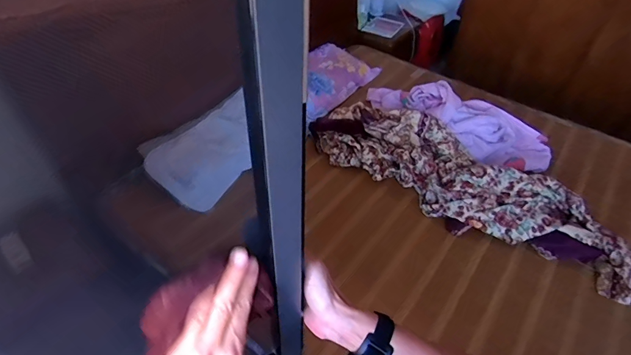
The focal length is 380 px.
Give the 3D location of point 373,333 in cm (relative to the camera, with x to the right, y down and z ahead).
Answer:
(7.0, 18.5, 44.3)

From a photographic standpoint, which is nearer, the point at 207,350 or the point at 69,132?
the point at 207,350

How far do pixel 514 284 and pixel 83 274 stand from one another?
1433 millimetres

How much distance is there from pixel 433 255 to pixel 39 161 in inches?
54.48

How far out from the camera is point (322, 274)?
1.487 ft

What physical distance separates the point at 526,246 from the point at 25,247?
63.35 inches

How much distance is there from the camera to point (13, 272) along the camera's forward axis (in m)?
1.163

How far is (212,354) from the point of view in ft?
1.131

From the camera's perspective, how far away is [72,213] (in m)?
1.319

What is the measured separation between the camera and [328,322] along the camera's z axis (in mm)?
454

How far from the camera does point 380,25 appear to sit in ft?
8.023

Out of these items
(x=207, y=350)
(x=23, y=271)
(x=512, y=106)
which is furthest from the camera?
(x=512, y=106)

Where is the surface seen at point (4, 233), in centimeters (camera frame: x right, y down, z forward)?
(-93.5, 17.1, 117.2)

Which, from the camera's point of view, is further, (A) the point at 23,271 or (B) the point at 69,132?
(B) the point at 69,132

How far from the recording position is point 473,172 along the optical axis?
1.377 meters

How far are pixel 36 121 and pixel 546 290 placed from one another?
174.7 cm

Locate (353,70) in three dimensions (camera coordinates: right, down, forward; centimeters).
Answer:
(19.7, -55.2, 196.9)

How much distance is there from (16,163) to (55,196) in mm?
147

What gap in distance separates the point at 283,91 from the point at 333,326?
1.030ft

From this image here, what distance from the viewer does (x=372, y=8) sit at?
97.51 inches

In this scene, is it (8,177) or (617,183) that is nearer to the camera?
(8,177)

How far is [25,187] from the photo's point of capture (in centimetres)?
123.9

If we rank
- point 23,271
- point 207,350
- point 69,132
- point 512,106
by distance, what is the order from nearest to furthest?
1. point 207,350
2. point 23,271
3. point 69,132
4. point 512,106
